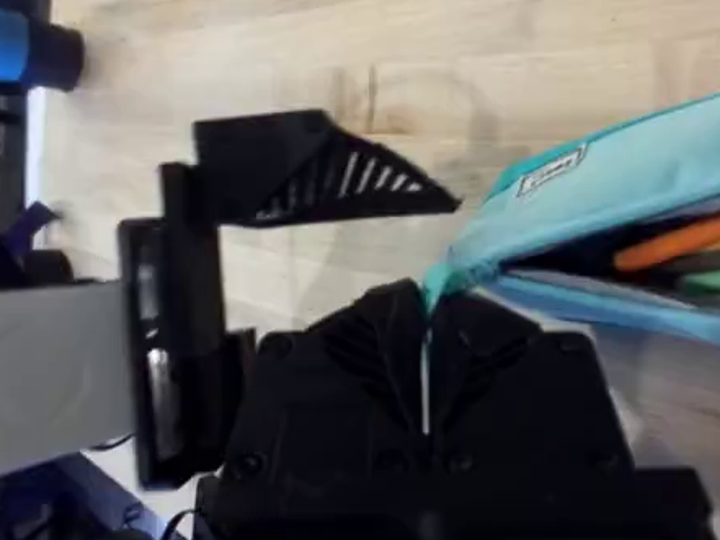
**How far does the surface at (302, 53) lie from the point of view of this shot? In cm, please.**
44.6 cm

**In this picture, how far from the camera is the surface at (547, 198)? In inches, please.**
8.9 in

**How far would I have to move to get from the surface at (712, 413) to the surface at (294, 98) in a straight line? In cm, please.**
34.5 cm

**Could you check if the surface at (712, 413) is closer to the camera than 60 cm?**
Yes

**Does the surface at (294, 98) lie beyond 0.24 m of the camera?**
Yes

